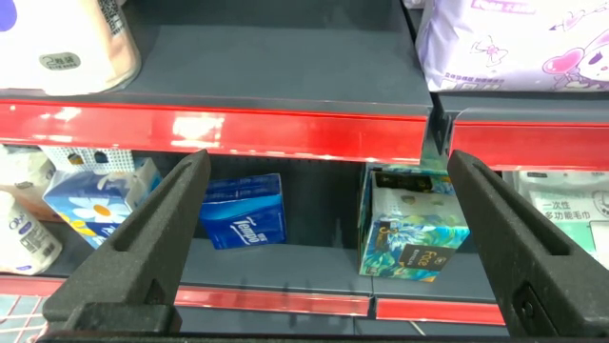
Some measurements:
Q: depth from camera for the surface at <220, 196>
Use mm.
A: About 540 mm from the camera.
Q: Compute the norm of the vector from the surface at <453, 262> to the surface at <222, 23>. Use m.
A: My estimate is 0.577 m.
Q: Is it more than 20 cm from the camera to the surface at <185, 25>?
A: yep
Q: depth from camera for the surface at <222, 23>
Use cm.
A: Somewhere near 35.2 cm.
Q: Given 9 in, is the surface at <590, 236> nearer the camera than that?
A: nope
